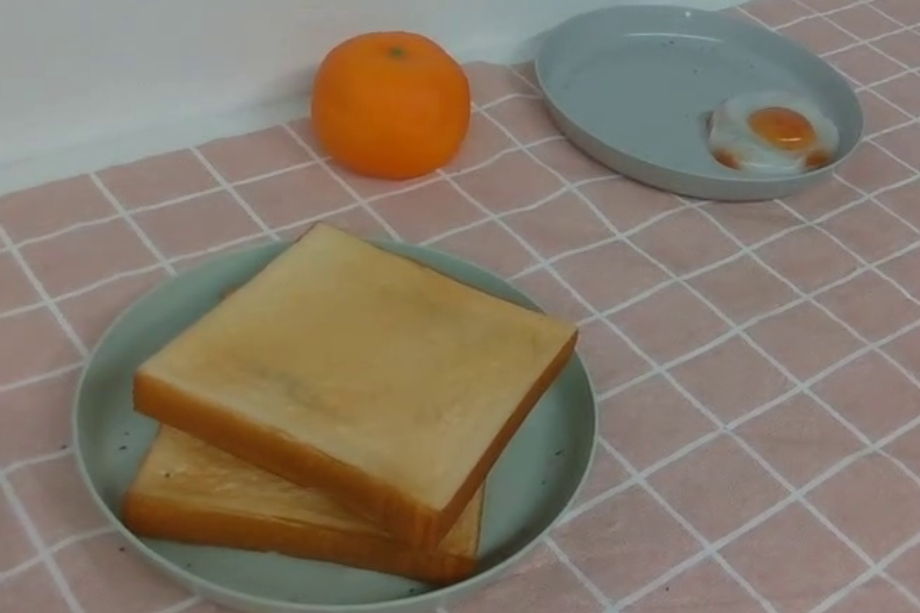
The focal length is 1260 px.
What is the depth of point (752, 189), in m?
0.660
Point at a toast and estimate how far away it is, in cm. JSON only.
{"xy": [358, 375], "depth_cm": 45.3}
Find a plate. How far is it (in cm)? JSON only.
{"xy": [638, 63], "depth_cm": 75.9}
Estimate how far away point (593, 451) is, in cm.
47.1
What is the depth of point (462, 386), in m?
0.458
